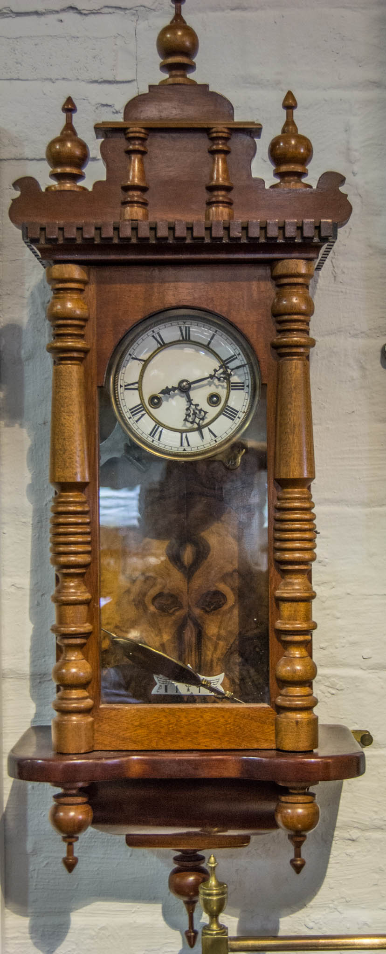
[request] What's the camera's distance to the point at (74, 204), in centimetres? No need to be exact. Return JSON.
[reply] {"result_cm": 152}
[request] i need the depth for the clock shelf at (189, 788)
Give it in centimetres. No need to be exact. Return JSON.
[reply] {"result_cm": 154}
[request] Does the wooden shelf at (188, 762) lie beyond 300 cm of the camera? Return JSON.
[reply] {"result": false}
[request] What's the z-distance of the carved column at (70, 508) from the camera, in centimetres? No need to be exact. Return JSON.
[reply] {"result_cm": 152}
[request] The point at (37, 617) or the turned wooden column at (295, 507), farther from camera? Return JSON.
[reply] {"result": "point at (37, 617)"}
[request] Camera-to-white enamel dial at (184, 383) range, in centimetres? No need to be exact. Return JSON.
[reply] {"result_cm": 155}
